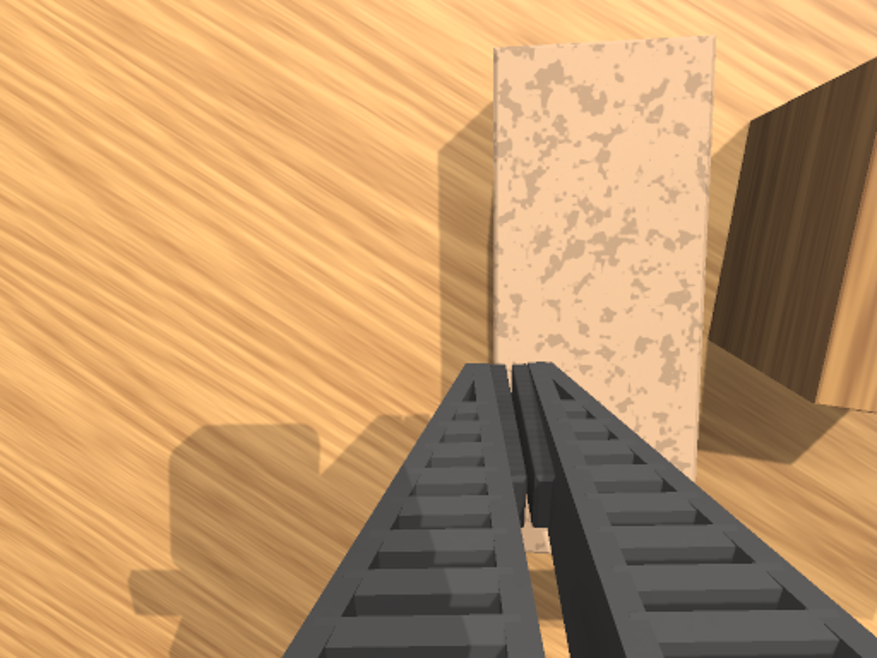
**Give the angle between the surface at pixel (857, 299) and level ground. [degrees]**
around 0°

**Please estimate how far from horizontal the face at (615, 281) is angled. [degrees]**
around 0°

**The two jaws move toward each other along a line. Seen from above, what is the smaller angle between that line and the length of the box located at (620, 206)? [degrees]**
around 90°

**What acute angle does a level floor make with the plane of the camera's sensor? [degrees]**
around 12°

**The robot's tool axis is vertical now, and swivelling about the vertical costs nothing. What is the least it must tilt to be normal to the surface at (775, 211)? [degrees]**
around 90°

